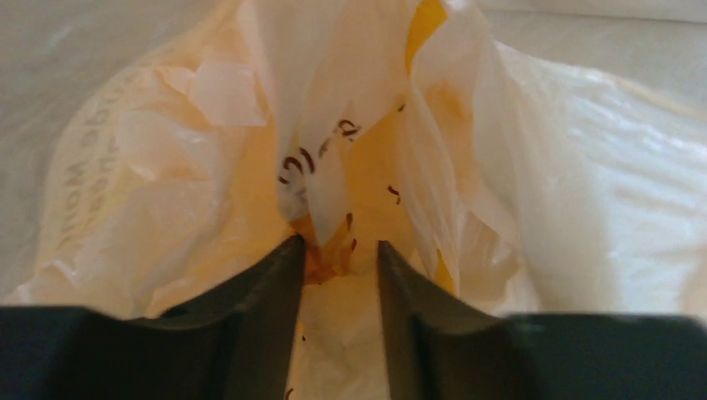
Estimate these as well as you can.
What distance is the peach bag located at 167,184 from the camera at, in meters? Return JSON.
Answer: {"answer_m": 0.178}
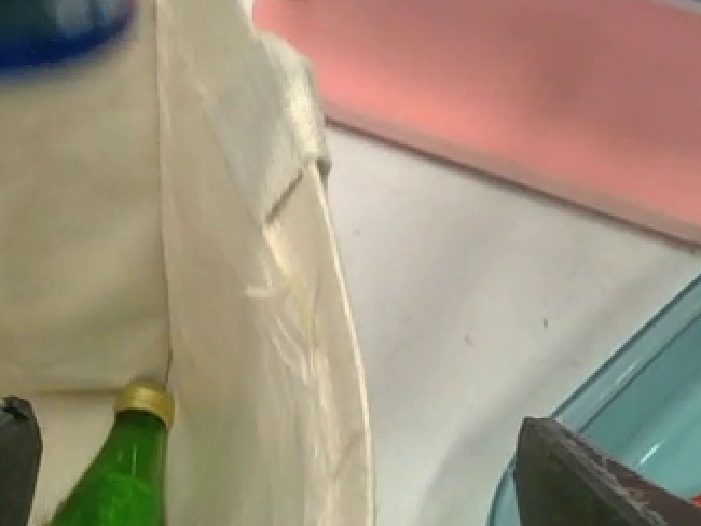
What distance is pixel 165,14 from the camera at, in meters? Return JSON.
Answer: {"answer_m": 0.255}
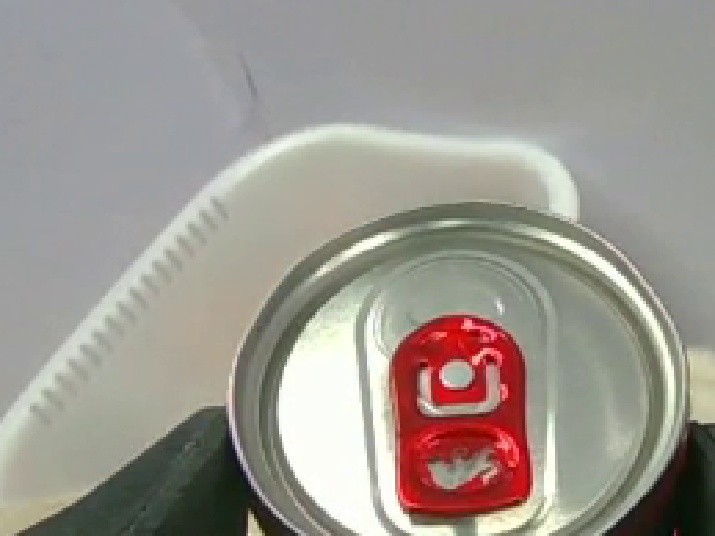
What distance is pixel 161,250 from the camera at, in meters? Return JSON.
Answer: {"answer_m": 0.789}
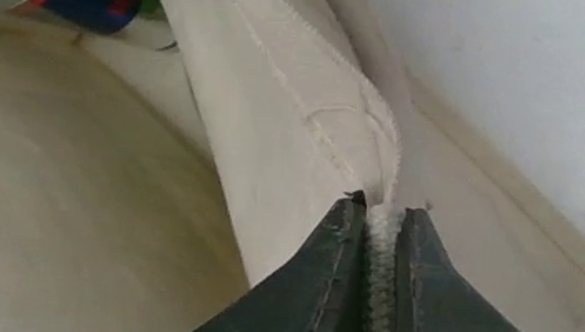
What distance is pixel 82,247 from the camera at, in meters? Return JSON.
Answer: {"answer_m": 0.270}
